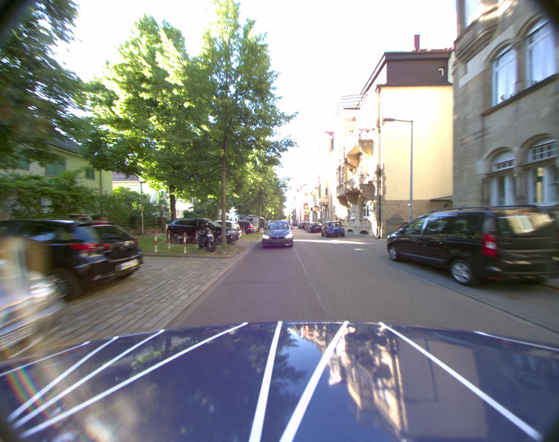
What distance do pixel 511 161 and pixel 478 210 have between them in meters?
1.83

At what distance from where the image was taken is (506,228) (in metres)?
3.99

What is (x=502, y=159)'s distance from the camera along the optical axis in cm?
688

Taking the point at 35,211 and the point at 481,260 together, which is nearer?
the point at 481,260

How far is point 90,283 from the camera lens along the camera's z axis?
3.62 meters

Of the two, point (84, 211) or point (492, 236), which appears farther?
point (84, 211)

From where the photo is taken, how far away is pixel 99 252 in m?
3.73

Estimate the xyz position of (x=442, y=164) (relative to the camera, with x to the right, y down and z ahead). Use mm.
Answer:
(12384, -4458, 14990)

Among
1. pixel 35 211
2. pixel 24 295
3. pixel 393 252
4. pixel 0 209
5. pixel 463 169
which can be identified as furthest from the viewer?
pixel 35 211

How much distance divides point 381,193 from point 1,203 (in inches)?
838

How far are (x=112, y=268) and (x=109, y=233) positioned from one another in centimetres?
104

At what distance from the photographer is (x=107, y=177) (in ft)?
60.0

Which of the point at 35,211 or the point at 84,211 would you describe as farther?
the point at 84,211

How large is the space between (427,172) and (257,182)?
15030 millimetres

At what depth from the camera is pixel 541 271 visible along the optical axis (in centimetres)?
378

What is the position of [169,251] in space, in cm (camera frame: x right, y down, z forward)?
(-532, 135, 942)

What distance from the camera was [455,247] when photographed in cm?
460

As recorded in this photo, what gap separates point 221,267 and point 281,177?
17989mm

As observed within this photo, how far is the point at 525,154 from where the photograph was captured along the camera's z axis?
6134 millimetres

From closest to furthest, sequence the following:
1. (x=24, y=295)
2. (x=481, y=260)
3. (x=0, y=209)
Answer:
(x=24, y=295)
(x=481, y=260)
(x=0, y=209)

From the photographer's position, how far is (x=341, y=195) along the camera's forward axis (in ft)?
68.0

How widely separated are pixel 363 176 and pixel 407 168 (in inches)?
157

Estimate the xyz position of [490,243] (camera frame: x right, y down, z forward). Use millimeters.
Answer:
(4278, 406, 3993)
